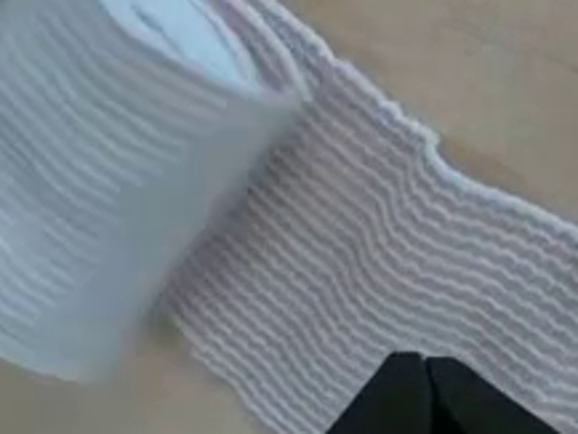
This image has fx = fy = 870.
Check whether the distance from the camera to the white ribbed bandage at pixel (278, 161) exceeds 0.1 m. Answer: Yep.
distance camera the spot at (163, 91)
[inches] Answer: 6.5
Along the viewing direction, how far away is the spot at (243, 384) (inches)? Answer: 7.8
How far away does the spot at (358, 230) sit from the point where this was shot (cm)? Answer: 18.1
